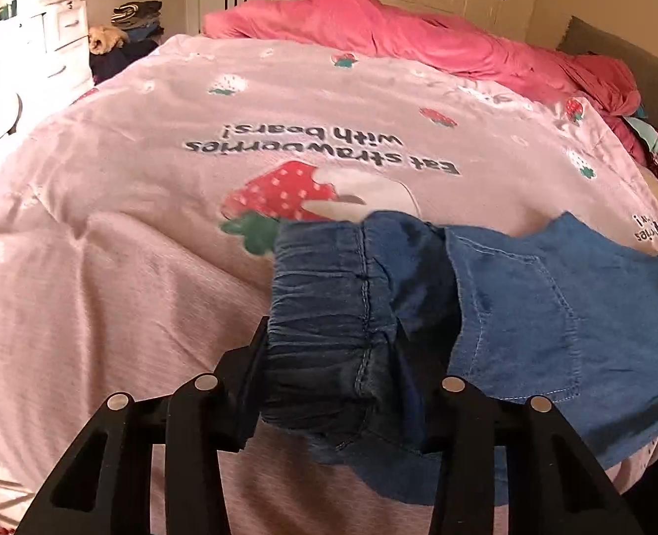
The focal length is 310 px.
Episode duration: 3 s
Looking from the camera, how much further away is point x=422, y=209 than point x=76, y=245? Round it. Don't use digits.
Eight centimetres
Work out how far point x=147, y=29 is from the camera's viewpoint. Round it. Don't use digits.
One hundred twenty-seven centimetres
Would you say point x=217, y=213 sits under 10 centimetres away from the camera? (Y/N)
N
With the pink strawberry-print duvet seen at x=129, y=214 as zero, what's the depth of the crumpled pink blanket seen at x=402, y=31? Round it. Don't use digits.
Forty-one centimetres
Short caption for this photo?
Gripper holding denim clothing over a bed
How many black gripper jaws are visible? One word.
Two
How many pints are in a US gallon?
There are 8 pints in a US gallon.
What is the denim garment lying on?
The denim garment is on the pink strawberry-print bedding.
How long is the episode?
The episode lasts 3 s.
